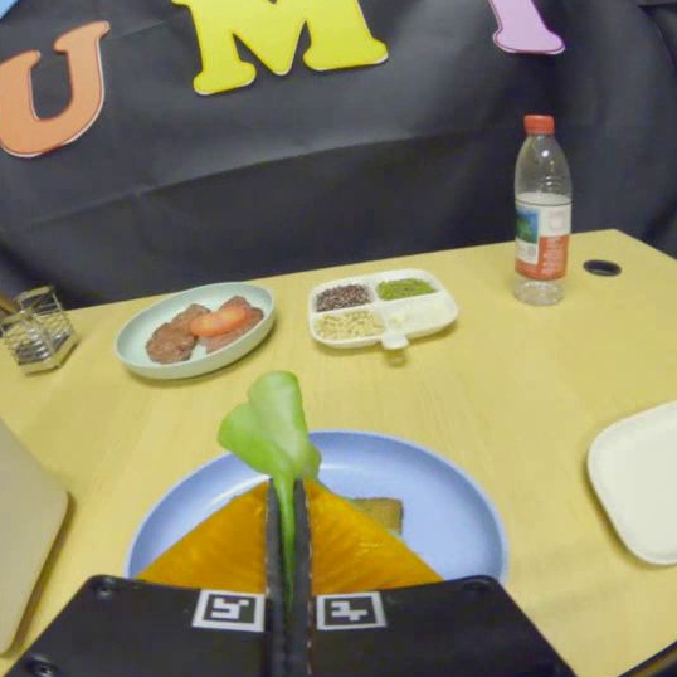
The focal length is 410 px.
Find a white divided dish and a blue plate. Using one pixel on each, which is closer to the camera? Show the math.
White divided dish: at (425, 322), depth: about 39.7 cm
Blue plate: at (444, 507), depth: about 19.1 cm
Compare the depths: 19.1 < 39.7
Answer: blue plate
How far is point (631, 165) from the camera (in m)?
0.601
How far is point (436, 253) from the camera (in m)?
0.618
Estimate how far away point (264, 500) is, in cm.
12.1
